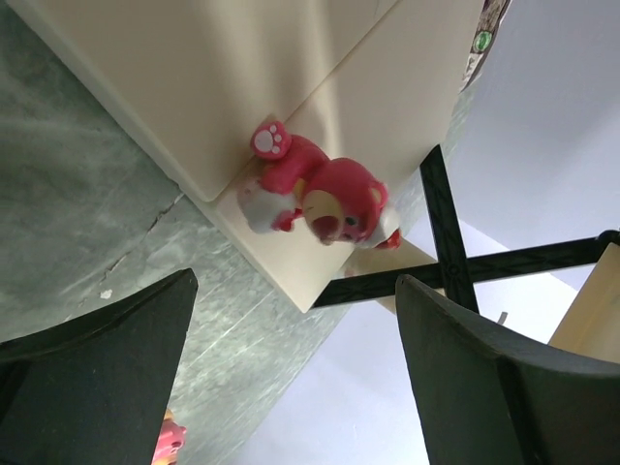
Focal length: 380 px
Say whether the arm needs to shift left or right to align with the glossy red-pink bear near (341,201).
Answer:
Should be right.
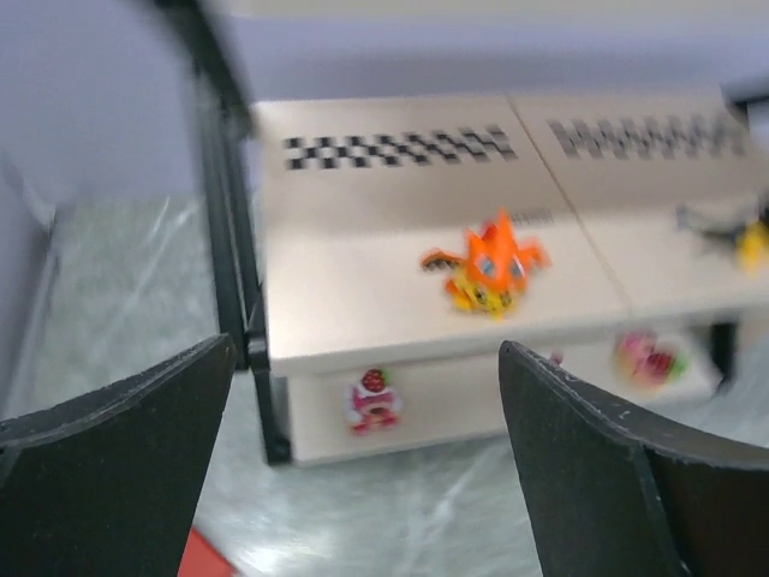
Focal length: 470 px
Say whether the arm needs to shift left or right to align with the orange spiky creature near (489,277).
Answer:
Should be right.
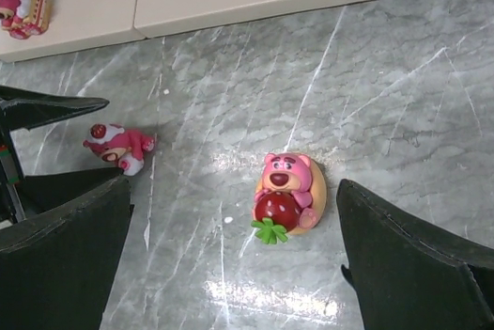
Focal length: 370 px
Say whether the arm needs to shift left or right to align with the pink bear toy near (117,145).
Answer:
Should be left.
